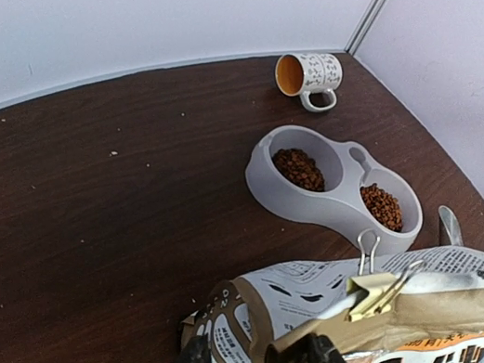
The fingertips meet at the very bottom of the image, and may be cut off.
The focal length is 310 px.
How long is a straight line from the fingertips to the kibble at [381, 202] (cm)? Leave out the unit.

43.5

